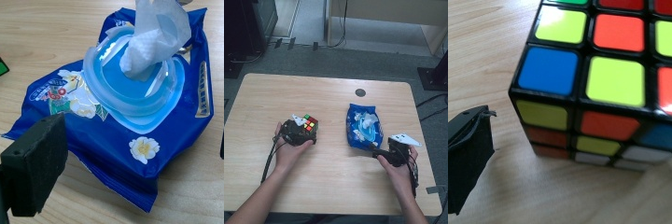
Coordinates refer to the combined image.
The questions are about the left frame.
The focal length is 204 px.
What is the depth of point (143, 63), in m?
0.162
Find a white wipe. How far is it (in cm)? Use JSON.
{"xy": [156, 33], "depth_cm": 15.8}
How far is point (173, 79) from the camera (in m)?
0.189
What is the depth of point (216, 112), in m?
0.183
